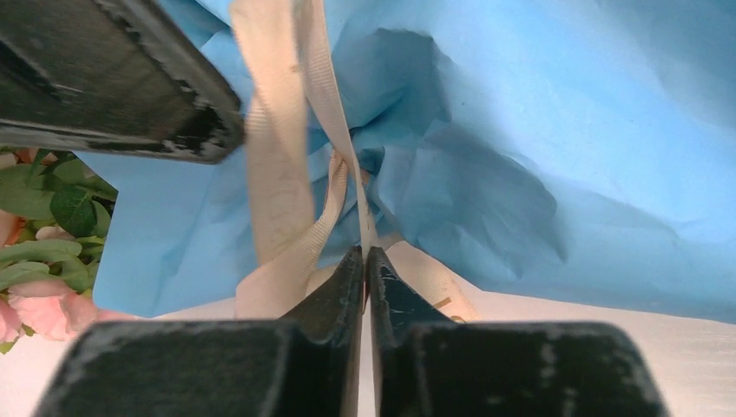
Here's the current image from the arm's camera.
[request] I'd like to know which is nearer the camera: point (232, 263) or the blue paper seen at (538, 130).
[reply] The blue paper seen at (538, 130), by the look of it.
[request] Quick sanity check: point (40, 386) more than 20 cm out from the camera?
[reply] yes
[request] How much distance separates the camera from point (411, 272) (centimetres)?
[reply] Around 17.2 cm.
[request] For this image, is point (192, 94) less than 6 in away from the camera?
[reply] yes
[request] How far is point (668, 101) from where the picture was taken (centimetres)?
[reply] 8.3 cm or so.
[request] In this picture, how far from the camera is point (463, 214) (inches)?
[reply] The camera is 4.2 in from point (463, 214).
